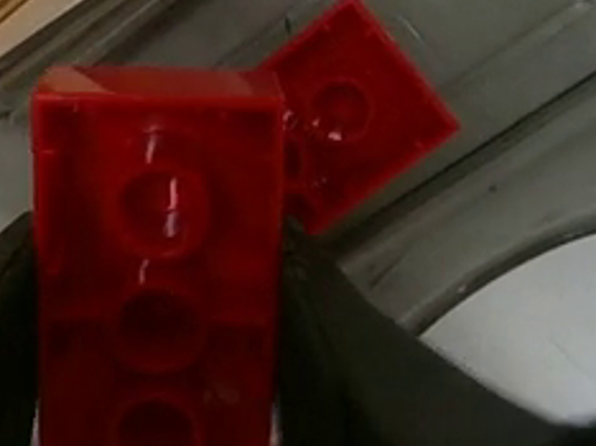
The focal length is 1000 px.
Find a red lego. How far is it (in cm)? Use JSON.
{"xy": [362, 113], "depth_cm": 18.8}
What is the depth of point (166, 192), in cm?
12.4
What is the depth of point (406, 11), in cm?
20.1
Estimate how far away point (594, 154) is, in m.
0.182
